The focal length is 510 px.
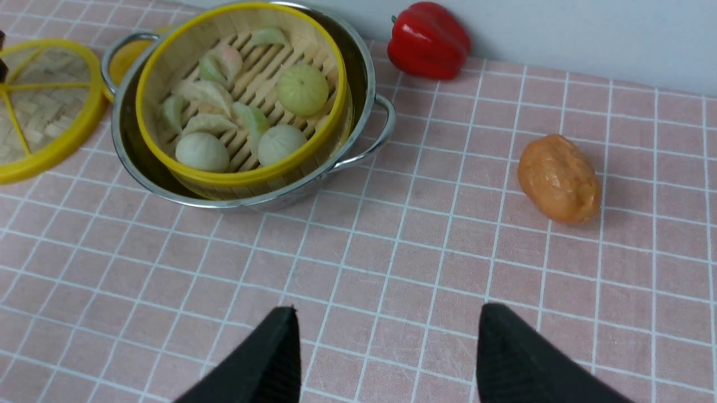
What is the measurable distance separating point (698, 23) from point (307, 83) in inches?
15.34

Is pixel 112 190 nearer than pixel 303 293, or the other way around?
pixel 303 293

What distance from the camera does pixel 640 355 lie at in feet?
1.441

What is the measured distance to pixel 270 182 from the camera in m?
0.487

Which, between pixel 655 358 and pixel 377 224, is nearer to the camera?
pixel 655 358

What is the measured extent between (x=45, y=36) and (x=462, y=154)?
2.007 feet

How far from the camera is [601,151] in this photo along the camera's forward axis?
54.0 cm

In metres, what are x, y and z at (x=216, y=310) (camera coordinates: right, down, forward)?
(-0.150, 0.098, 0.499)

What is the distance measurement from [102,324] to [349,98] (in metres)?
0.333

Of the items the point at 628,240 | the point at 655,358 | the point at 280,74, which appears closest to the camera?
the point at 655,358

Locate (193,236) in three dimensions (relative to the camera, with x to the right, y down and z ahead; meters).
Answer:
(-0.187, 0.028, 0.542)

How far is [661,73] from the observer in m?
0.568

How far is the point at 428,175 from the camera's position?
21.58 inches

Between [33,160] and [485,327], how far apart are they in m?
0.641

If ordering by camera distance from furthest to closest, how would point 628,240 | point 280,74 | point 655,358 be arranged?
point 280,74 → point 628,240 → point 655,358

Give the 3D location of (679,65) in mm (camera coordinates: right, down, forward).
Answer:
(334, -157, 550)

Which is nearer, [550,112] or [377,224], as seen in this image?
[377,224]

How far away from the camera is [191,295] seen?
510 millimetres

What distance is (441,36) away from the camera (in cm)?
56.1

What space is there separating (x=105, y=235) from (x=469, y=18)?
0.472m

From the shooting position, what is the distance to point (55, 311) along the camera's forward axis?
1.694ft

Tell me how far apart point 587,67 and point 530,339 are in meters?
0.575

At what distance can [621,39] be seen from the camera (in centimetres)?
54.6
